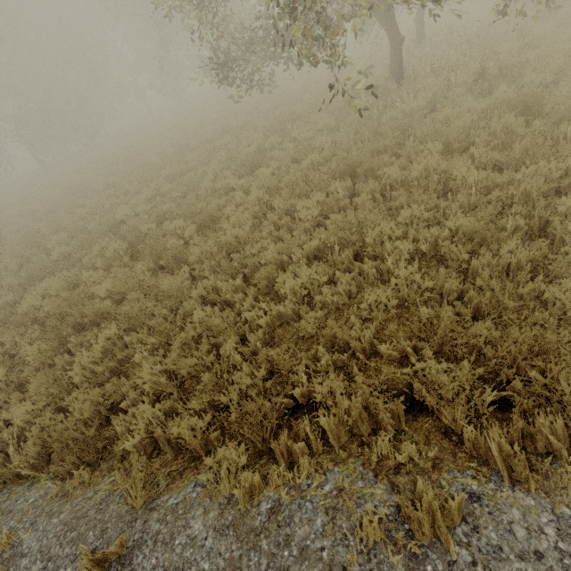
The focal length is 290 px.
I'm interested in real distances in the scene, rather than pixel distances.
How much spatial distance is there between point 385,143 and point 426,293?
4.83 meters

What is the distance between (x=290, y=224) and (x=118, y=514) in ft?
17.4

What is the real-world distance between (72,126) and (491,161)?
32.9m

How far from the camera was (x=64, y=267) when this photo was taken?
852 cm

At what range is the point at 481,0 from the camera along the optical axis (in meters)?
16.0

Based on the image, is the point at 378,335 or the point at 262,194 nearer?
the point at 378,335

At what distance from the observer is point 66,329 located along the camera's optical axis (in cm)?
557

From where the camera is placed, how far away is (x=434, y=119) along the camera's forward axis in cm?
730

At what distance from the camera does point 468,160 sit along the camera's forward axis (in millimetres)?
5395

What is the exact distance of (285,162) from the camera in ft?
28.0

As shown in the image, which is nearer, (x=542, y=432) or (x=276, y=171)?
(x=542, y=432)

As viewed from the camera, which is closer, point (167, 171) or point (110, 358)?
point (110, 358)

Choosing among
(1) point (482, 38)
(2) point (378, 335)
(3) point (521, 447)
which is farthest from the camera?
(1) point (482, 38)

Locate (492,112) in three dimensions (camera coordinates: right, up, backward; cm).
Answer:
(484, 403, -667)

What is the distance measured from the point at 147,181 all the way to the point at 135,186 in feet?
2.28

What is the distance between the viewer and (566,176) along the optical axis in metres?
4.53

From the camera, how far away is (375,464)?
2639 millimetres

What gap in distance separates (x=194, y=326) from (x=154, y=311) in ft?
5.33

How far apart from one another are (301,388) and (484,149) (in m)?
5.90

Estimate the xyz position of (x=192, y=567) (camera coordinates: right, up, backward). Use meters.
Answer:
(-0.75, -2.28, -2.30)

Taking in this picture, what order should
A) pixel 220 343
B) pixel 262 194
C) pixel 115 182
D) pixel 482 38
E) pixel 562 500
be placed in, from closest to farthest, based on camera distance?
1. pixel 562 500
2. pixel 220 343
3. pixel 262 194
4. pixel 482 38
5. pixel 115 182

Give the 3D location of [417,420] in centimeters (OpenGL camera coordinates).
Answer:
(137, -141, -298)

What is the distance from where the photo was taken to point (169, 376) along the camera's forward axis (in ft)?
14.9
